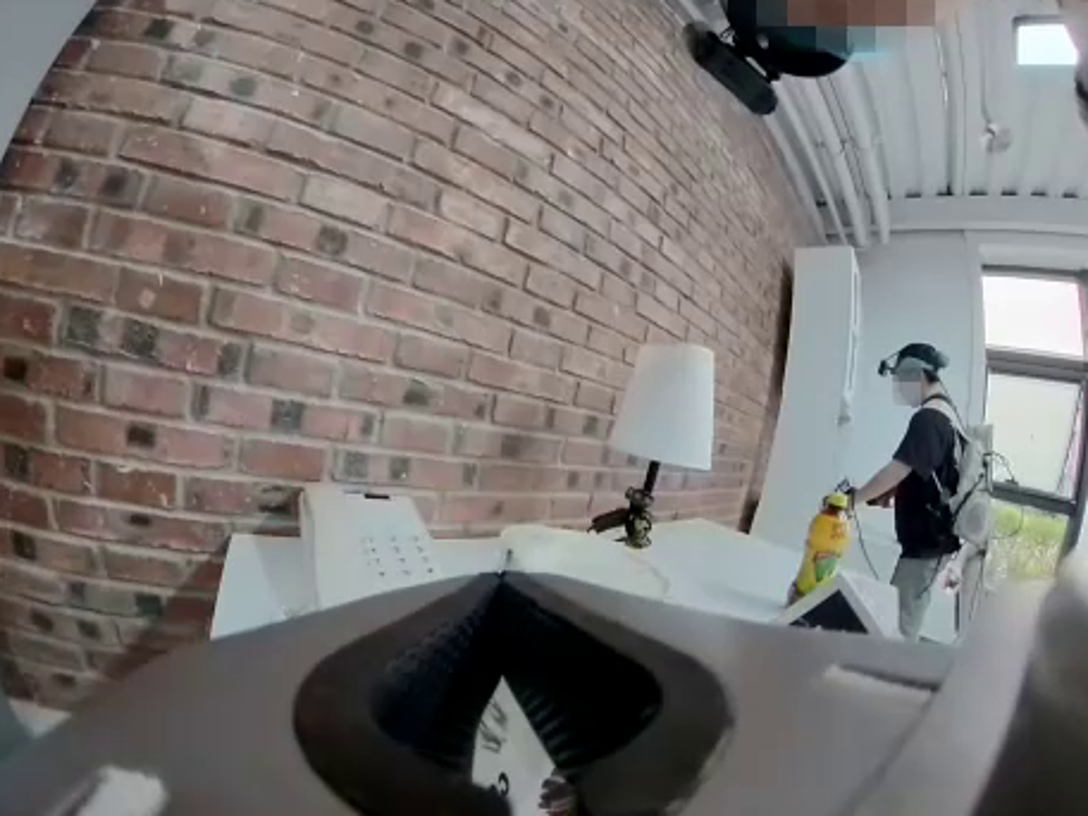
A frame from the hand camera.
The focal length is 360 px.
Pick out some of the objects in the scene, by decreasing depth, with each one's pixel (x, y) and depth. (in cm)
white table lamp: [666, 409], 47.8 cm
yellow bottle: [829, 533], 44.1 cm

